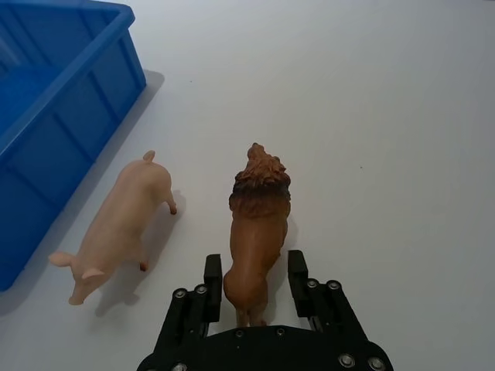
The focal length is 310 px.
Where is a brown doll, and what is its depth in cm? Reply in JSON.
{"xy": [260, 197], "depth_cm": 16.4}
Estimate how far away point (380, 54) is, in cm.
31.9
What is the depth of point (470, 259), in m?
0.194
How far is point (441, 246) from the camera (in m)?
0.199
